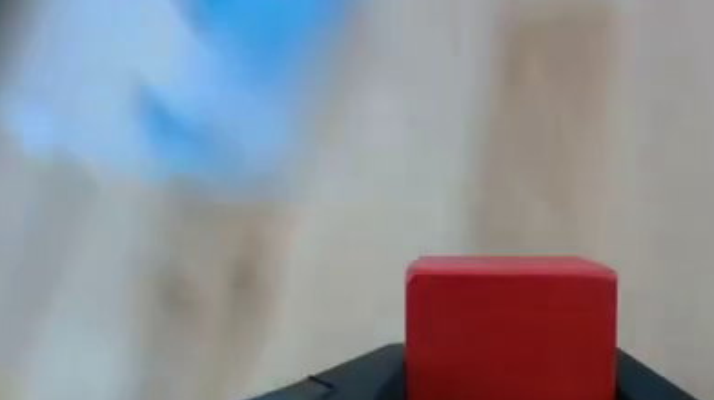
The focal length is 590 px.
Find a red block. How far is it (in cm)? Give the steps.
Pixel: (510, 359)
Edge pixels: (407, 357), (614, 361)
Size in the image = √((614 - 407)² + (361 - 357)²) = 207 px
Actual size ≈ 2.9 cm
Distance from the camera = focal length × actual size / size in the image = 590 × 2.9 / 207 = 8.3 cm
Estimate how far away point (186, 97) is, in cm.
30.2
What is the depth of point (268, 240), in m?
0.242
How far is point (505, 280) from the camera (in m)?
0.082
